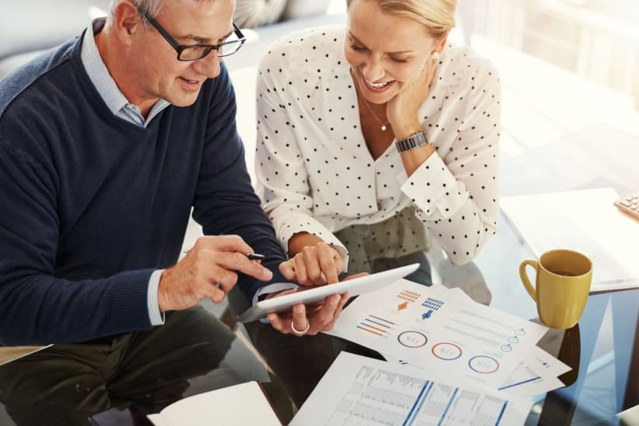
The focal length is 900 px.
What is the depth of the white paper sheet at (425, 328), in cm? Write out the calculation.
Opposite edges: (349, 303), (526, 354)
Real size: about 27.6 cm
Size in pixels = sqrt((526 - 349)^2 + (354 - 303)^2) = 184 px
Depth = focal length * real size / size in pixels = 900 * 27.6 / 184 = 135.0 cm
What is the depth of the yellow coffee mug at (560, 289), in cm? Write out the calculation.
Opposite edges: (556, 249), (556, 329)
Real size: about 12.1 cm
Size in pixels = 329 - 249 = 80 px
Depth = focal length * real size / size in pixels = 900 * 12.1 / 80 = 136.1 cm
